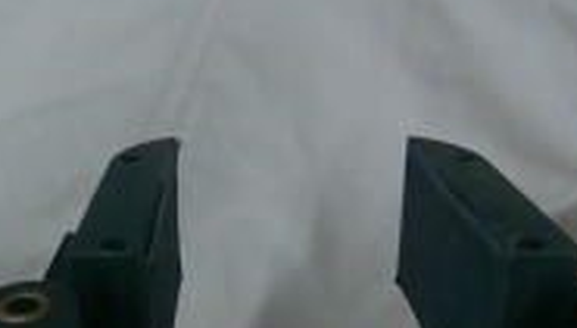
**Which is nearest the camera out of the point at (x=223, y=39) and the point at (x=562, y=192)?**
the point at (x=562, y=192)

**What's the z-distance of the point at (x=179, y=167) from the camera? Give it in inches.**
approximately 7.0 inches

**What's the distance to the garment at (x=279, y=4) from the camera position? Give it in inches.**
approximately 8.0 inches

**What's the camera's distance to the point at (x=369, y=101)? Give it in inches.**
approximately 7.2 inches

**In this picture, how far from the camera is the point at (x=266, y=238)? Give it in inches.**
approximately 6.5 inches

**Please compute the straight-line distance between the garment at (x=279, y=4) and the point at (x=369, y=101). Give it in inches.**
approximately 1.7 inches

